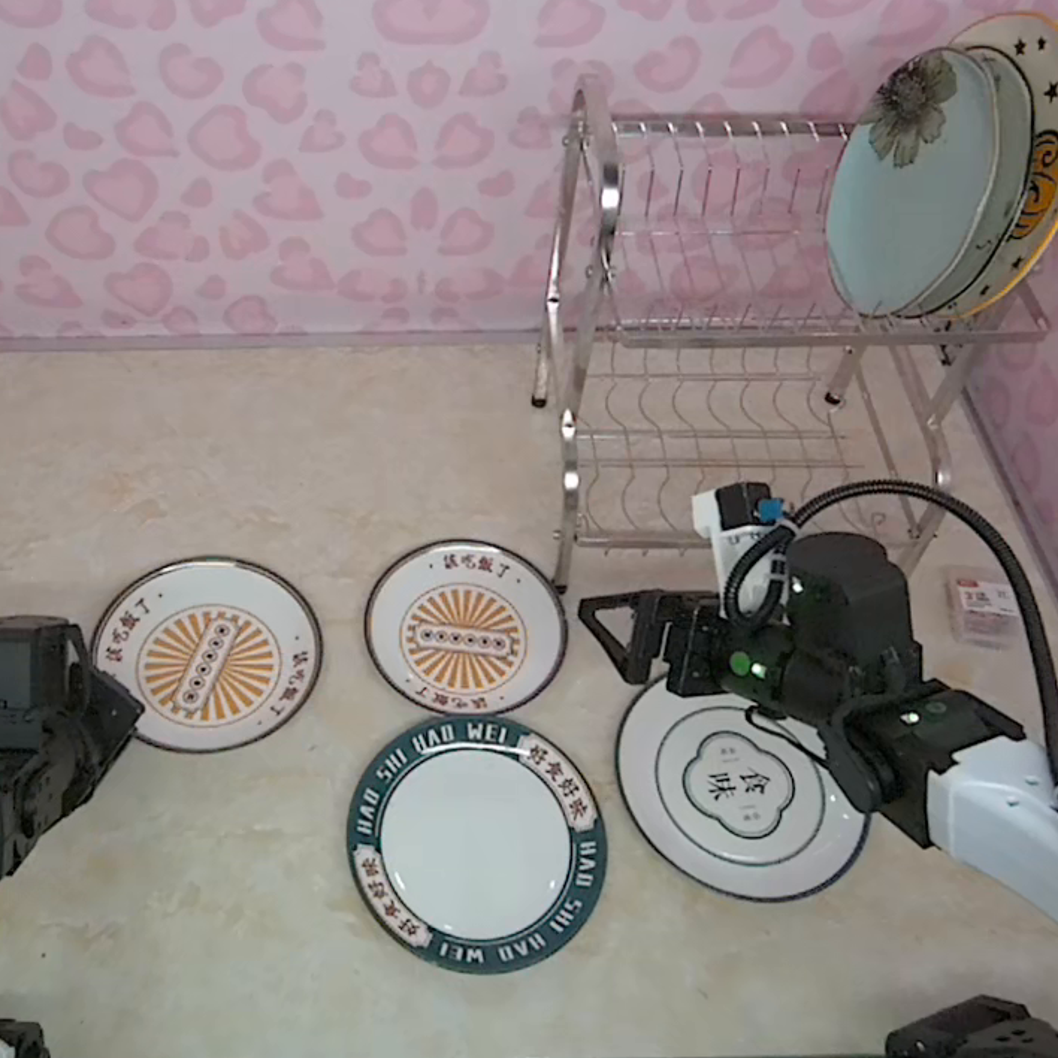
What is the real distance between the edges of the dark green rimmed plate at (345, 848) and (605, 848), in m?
0.201
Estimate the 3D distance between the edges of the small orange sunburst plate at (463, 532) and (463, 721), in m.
0.178
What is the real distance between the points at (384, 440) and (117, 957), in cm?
53.3
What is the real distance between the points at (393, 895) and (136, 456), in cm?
51.0
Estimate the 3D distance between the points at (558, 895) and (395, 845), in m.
0.128
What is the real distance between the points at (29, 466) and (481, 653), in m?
0.493
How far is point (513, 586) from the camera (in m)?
1.022
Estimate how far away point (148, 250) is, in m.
1.175
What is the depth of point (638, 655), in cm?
75.1
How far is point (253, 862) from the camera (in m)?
0.882
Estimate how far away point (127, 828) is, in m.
0.892
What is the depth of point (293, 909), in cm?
85.7
